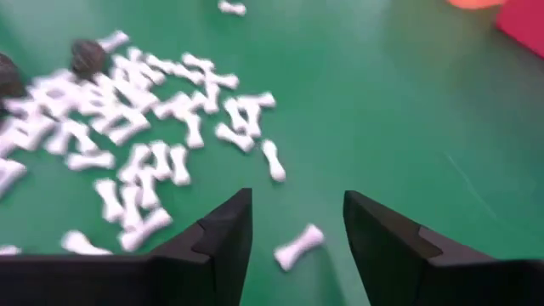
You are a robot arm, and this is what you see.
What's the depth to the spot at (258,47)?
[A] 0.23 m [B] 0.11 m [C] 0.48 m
[A] 0.23 m

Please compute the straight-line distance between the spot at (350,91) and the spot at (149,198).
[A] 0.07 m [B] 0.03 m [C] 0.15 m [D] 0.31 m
[C] 0.15 m

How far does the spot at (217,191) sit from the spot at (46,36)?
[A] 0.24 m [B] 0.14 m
[A] 0.24 m

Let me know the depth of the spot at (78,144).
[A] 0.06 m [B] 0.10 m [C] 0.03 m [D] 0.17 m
[D] 0.17 m

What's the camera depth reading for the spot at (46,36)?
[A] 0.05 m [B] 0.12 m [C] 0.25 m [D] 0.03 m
[C] 0.25 m

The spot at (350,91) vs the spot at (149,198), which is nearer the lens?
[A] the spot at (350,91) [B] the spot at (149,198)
[B] the spot at (149,198)

